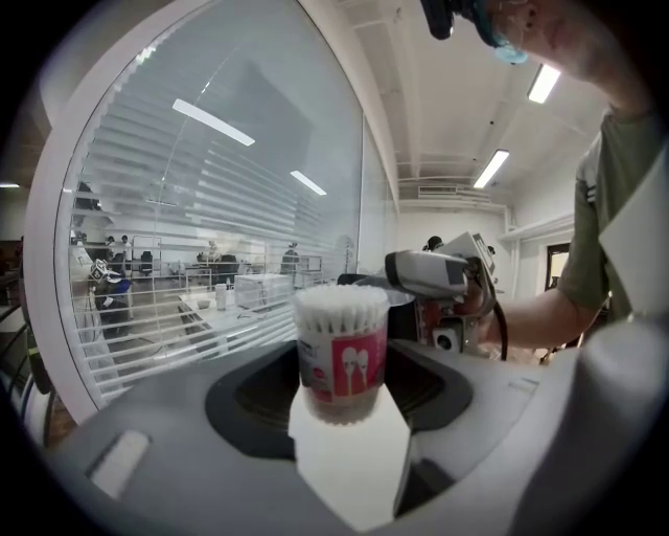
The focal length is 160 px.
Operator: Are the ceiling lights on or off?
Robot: On
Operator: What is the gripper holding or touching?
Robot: It appears to be holding a tub of cotton swabs.
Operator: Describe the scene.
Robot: A fisheye view shows a clear tub of white cotton swabs with a pink label, right in front of a grey gripper. On the left, a large window with white blinds looks into a room with desks and equipment. On the right, a person in a green short-sleeved top is next to a grey and white device, under bright ceiling lights.
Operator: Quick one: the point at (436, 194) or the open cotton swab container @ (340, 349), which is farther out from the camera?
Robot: In this photo, of the open cotton swab container @ (340, 349) and the point at (436, 194), the more distant one is the point at (436, 194).
